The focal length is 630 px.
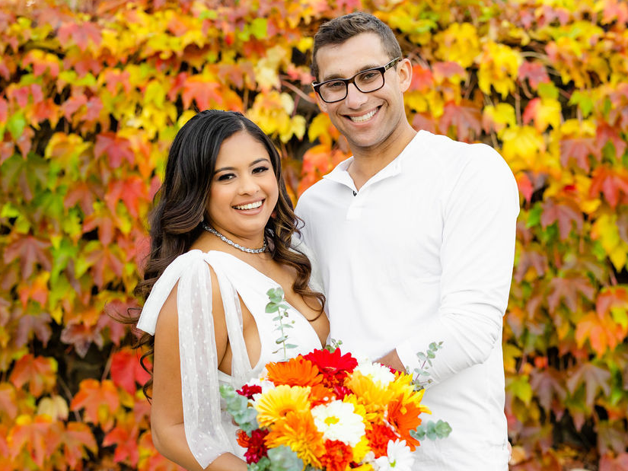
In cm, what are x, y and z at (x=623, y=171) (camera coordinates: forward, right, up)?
(340, 166, 34)

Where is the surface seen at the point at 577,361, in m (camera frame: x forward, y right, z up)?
(3.54, 1.47, -0.71)

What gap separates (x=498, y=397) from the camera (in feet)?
6.73

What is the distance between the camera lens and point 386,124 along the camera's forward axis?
2.16 metres

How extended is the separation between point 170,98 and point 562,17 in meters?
2.15

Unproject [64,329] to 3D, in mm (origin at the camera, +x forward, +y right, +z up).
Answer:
(3442, -1358, -513)

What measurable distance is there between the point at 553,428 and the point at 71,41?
11.1ft

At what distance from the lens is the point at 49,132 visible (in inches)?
140

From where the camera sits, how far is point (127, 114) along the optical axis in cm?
339

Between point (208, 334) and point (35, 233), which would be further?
point (35, 233)

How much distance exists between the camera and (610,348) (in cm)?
343

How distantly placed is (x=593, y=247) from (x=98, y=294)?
270cm

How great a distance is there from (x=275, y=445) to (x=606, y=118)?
9.49 feet

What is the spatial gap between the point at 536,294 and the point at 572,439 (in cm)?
99

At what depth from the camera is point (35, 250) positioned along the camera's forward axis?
3389 mm

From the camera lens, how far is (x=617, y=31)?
3.46 meters

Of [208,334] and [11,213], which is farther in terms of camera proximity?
[11,213]

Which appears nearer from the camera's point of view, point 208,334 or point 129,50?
point 208,334

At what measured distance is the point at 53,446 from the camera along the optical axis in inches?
135

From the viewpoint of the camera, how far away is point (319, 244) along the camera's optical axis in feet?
7.43

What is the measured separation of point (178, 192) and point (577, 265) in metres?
2.33
